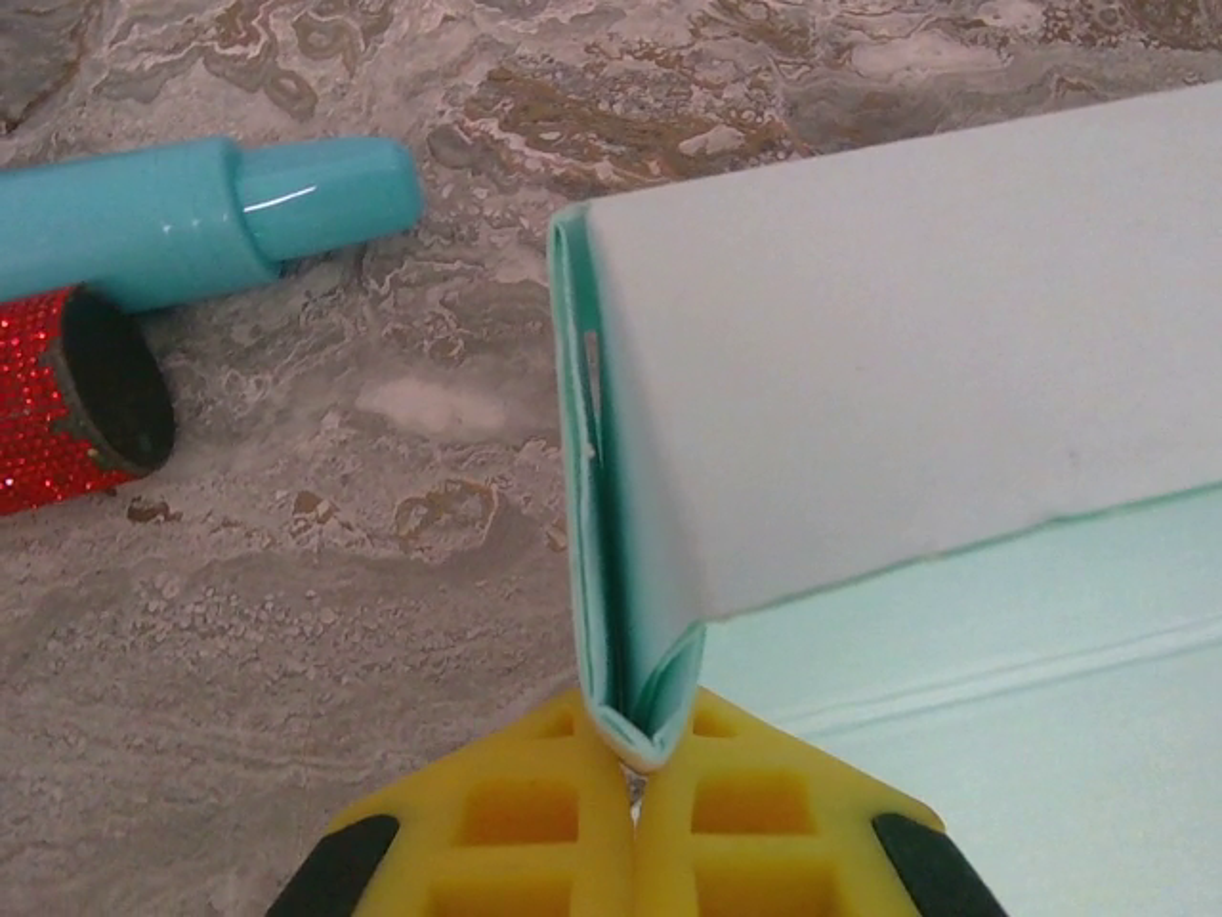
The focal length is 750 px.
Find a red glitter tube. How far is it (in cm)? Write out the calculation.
Pixel: (86, 411)
Edge pixels: (45, 295), (94, 490)
Apparent size = sqrt((94 - 45)^2 + (490 - 295)^2) = 201 px
Physical size ≈ 3.7 cm
Distance from the camera = focal length * physical size / apparent size = 750 * 3.7 / 201 = 13.8 cm
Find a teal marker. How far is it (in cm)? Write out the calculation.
Pixel: (159, 228)
Edge pixels: (194, 142), (218, 295)
Apparent size = sqrt((218 - 194)^2 + (295 - 142)^2) = 155 px
Physical size ≈ 3.1 cm
Distance from the camera = focal length * physical size / apparent size = 750 * 3.1 / 155 = 15.0 cm
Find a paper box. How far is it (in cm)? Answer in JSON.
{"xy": [892, 392], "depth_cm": 5.1}
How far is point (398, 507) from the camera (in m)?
0.159
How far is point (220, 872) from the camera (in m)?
0.137
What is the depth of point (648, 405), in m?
0.052
